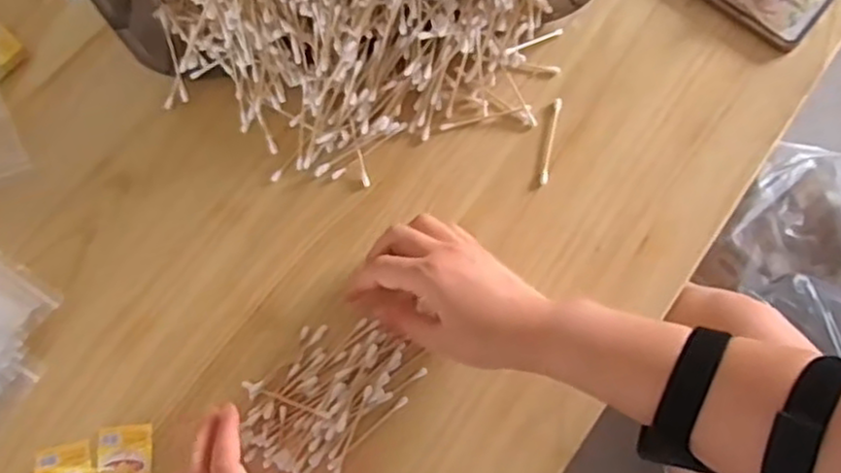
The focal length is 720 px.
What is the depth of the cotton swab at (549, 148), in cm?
56.9
